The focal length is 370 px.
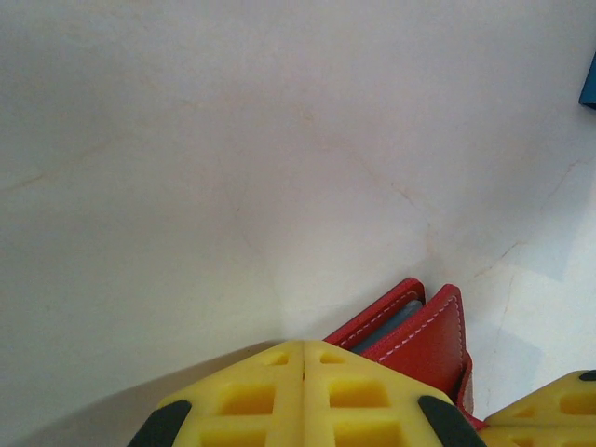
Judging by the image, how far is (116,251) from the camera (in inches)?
2.72

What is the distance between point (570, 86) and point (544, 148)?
29mm

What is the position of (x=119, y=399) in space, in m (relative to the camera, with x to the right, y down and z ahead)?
(-0.038, 0.037, 0.076)

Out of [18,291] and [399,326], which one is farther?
[399,326]

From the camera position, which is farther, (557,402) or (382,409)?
(557,402)

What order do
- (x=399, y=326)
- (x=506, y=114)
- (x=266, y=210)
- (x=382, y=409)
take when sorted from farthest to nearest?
(x=506, y=114)
(x=399, y=326)
(x=266, y=210)
(x=382, y=409)

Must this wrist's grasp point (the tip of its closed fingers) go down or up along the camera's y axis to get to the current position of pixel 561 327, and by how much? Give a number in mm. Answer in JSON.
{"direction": "down", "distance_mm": 33}

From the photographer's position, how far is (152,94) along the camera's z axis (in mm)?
66

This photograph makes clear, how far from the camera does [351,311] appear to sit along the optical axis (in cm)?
11.2

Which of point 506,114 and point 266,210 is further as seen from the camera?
point 506,114

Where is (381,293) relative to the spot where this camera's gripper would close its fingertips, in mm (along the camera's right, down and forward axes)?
(25, -12, 25)

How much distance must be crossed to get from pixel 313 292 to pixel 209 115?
54 millimetres

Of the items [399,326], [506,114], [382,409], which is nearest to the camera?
[382,409]

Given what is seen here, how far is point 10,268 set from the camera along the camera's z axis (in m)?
0.060

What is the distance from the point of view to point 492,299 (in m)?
0.167

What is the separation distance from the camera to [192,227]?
7.7cm

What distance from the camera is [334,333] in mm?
109

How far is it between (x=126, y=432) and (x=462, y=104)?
0.424 ft

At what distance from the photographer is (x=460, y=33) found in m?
0.109

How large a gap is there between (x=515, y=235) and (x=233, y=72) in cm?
14.8

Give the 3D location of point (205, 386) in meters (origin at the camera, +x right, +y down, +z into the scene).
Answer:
(-0.018, 0.031, 0.069)

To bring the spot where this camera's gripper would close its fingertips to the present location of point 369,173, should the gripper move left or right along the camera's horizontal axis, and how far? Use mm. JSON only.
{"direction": "right", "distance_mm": 18}

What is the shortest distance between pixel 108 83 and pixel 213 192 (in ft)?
0.090

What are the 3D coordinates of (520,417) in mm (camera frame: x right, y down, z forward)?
(71, 62, 115)

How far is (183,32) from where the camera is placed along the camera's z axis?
0.217ft

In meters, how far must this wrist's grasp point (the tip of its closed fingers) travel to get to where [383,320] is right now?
0.036
